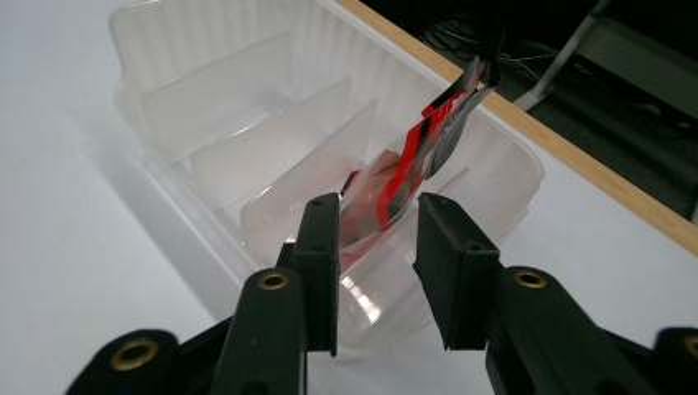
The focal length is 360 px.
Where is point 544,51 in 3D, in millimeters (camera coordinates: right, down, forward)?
(991, -737, 1800)

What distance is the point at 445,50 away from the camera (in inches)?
67.84

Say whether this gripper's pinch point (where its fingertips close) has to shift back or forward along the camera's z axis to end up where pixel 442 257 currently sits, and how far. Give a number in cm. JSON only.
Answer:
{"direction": "back", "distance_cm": 3.0}

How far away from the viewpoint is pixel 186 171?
0.26 meters

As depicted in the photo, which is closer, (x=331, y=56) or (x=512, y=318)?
(x=512, y=318)

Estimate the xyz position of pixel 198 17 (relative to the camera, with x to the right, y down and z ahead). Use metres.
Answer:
(-0.099, -0.118, 0.234)

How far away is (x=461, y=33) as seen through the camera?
181.5 centimetres

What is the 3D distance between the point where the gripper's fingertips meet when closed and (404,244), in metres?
0.15

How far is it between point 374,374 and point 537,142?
303mm

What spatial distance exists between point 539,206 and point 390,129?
15.0 centimetres

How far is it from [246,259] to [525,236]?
8.56 inches

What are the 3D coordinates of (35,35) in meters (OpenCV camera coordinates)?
(-0.270, -0.140, 0.307)

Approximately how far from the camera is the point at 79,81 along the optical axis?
0.946 feet

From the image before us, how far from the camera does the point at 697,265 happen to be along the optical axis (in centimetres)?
29.6

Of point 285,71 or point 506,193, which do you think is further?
point 285,71

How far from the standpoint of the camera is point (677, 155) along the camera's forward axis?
156.6 centimetres

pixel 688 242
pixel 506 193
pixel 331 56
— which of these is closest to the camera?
pixel 506 193

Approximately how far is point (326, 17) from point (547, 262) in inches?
9.55

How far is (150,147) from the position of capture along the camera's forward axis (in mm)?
217

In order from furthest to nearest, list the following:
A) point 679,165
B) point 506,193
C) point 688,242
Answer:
1. point 679,165
2. point 688,242
3. point 506,193

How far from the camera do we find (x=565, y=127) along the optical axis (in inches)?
60.38

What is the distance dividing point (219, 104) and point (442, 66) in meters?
0.28

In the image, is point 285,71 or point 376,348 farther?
point 285,71

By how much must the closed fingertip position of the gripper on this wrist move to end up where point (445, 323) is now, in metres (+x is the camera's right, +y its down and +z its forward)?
(0.013, 0.022, -0.033)

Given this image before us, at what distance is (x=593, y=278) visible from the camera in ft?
0.89

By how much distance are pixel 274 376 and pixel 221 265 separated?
19.0cm

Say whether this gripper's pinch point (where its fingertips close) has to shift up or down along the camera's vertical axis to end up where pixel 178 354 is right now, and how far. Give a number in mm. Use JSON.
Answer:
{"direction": "down", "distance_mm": 19}
